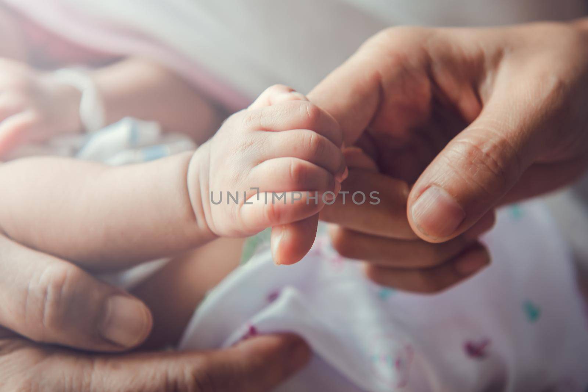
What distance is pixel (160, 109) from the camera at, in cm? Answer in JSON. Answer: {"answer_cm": 30.3}
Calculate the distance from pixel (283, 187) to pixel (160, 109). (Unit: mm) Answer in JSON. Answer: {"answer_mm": 123}
